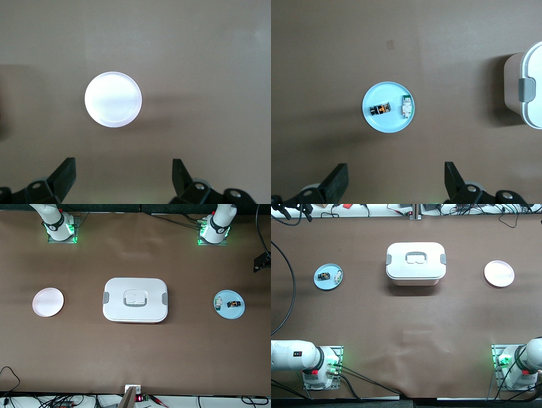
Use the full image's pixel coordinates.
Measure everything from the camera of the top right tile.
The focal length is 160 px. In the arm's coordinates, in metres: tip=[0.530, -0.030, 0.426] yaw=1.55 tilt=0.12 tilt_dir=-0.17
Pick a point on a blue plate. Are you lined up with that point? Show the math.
Blue plate: pixel (385, 124)
Spot straight below the gripper: (406, 97)
Offset right in the image ≈ -0.080 m
Offset up in the image ≈ -0.101 m
Image right, in the arm's axes = (cos(yaw), sin(yaw)) = (cos(1.55), sin(1.55)) = (0.021, 1.000)
Image up, in the arm's axes = (-sin(yaw), cos(yaw)) = (-1.000, 0.021)
Move = offset right × image right + offset up × image up = -0.080 × (0.021, 1.000) + (-0.101) × (-1.000, 0.021) = (0.099, -0.082) m
Goal = tip + move = (0.530, -0.030) + (0.099, -0.082) = (0.629, -0.112) m
Length of the move = √(0.099² + (-0.082)²) = 0.129 m
Lined up (within 0.02 m)? 0.129 ≥ 0.02, so no
